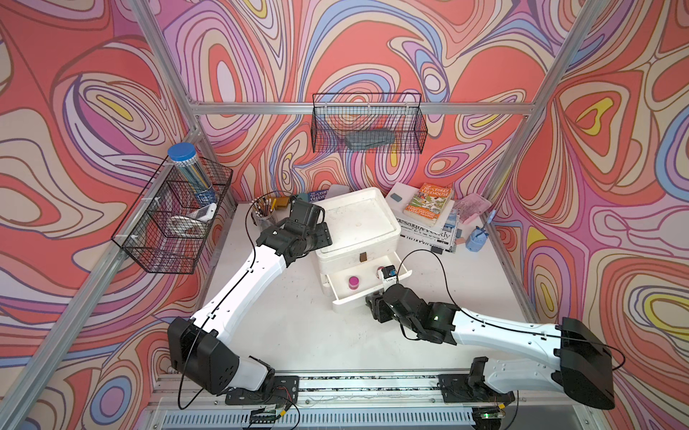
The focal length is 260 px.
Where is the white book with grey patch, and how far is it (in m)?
(398, 197), 1.117 m
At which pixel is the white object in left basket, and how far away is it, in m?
(194, 224), 0.721 m
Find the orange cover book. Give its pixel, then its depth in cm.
(428, 203), 105.0 cm
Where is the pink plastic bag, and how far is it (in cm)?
(468, 207), 119.3 cm
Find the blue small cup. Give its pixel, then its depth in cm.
(476, 237), 100.2 cm
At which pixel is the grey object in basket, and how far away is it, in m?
(374, 136), 1.019 m
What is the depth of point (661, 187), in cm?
55.7
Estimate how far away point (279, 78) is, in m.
0.857
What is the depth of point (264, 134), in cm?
100.6
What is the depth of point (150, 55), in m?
0.753
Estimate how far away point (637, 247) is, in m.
0.604
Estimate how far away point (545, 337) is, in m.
0.453
